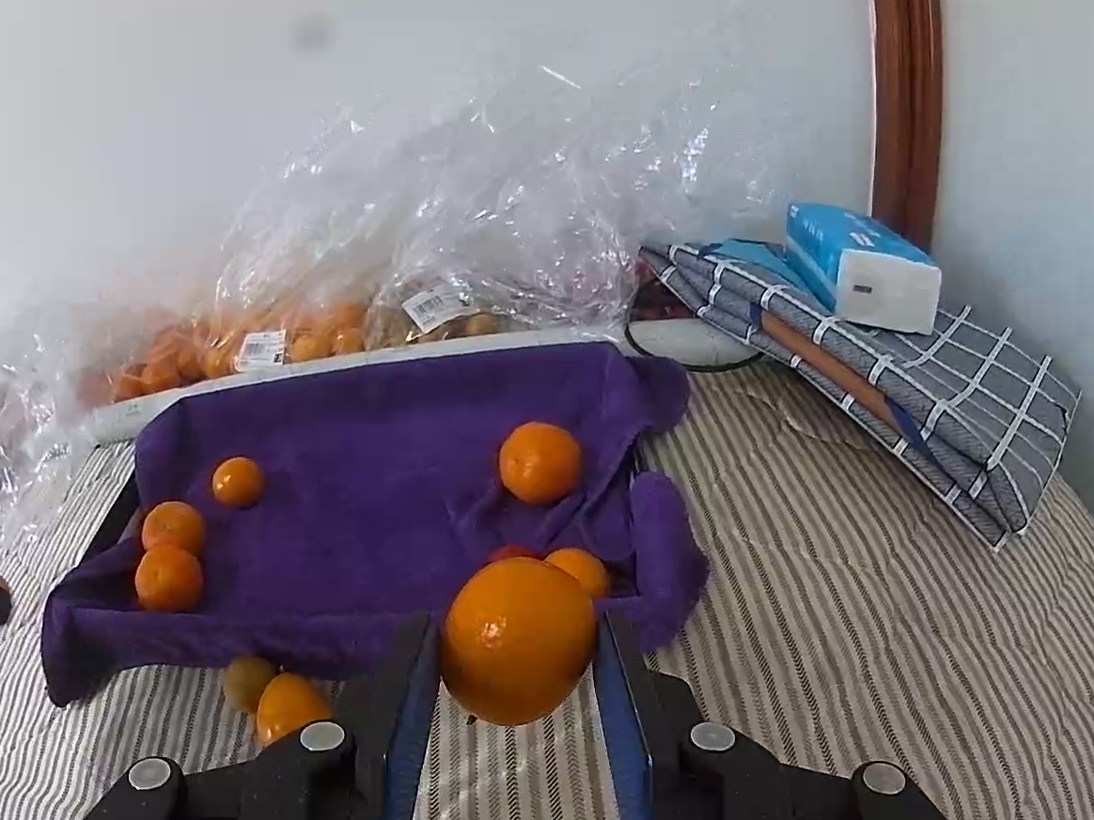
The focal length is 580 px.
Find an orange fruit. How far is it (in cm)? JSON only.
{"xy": [518, 630], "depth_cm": 10.6}
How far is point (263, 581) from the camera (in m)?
0.29
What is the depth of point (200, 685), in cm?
24.9
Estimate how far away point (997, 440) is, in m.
0.25
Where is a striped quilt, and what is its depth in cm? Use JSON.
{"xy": [852, 630], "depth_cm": 22.7}
